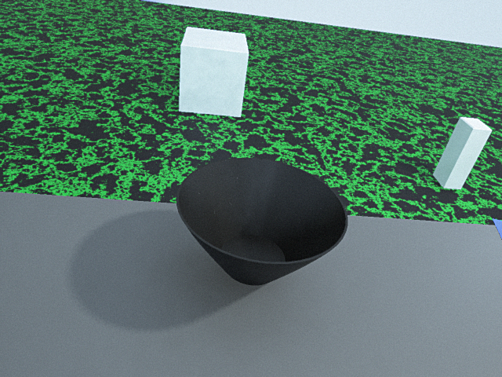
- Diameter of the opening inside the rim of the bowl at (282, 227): 10.2 cm
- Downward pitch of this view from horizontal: 34 deg
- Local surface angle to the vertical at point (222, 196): 32 deg
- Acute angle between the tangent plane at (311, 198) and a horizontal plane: 60 deg
